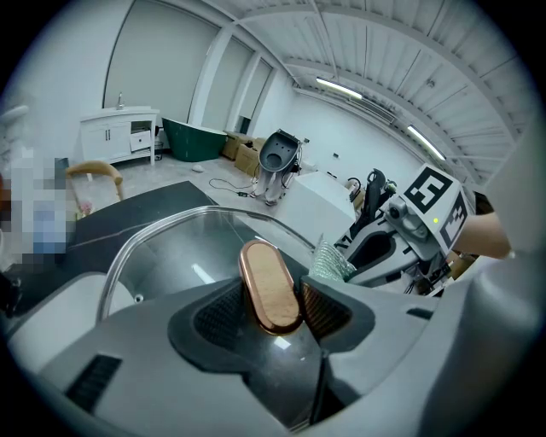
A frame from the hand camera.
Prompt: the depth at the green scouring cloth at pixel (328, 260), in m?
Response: 0.153 m.

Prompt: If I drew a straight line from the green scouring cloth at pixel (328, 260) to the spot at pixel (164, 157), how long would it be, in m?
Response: 2.727 m.

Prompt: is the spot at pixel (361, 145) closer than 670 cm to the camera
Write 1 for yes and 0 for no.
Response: 1

